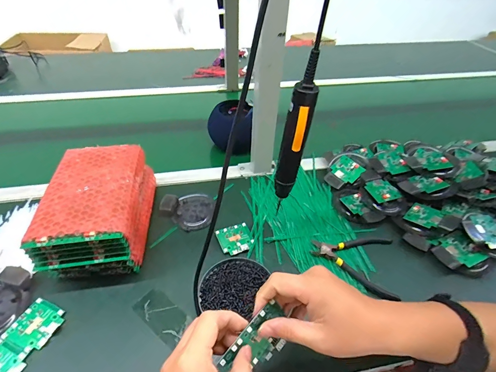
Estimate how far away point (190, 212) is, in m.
0.541
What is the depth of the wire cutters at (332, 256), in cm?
48.1
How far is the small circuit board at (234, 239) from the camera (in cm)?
50.8
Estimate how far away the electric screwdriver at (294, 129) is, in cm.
39.0
